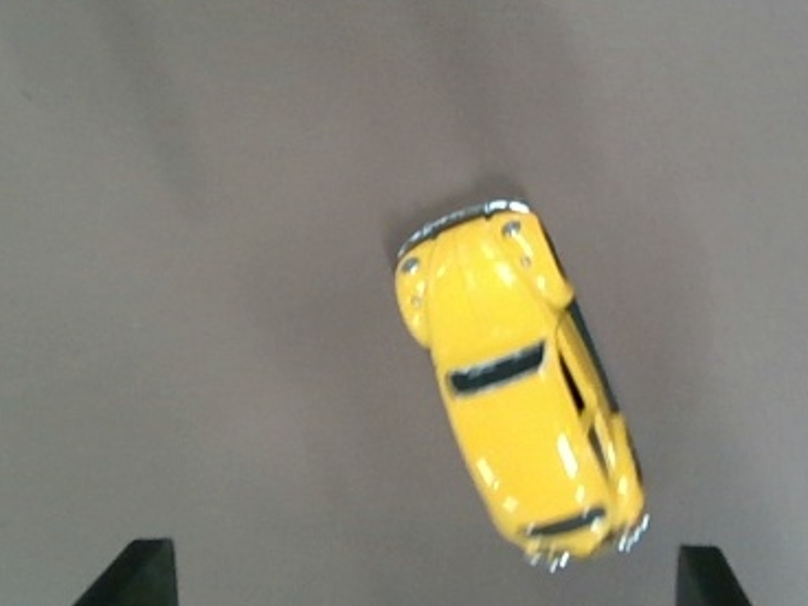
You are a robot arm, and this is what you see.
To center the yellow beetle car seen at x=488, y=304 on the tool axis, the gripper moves 0.4 in to the right and 1.5 in up.
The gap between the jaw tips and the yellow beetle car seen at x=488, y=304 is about 3.1 in.
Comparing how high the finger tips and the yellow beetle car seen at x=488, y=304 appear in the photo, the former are lower.
